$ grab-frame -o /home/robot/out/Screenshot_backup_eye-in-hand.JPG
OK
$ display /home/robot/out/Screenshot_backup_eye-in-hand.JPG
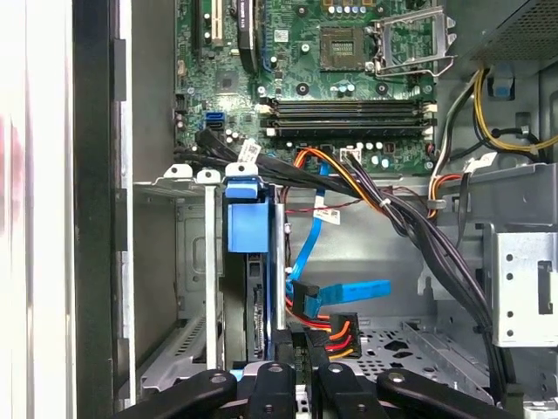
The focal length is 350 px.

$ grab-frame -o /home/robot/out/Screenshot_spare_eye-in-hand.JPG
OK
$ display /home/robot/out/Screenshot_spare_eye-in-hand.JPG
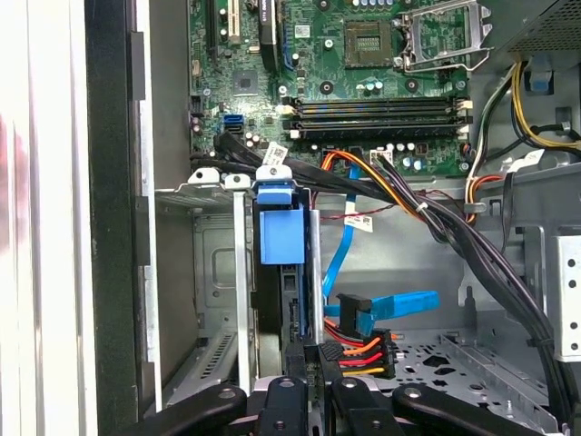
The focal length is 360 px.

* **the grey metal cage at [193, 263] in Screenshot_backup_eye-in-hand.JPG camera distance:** 33.9 cm
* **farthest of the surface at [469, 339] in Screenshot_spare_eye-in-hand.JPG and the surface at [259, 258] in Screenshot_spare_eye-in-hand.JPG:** the surface at [469, 339] in Screenshot_spare_eye-in-hand.JPG
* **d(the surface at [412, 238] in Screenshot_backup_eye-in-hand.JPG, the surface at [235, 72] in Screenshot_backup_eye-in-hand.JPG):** 21.8 cm
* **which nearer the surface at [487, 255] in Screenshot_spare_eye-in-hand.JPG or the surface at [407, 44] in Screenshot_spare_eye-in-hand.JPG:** the surface at [487, 255] in Screenshot_spare_eye-in-hand.JPG
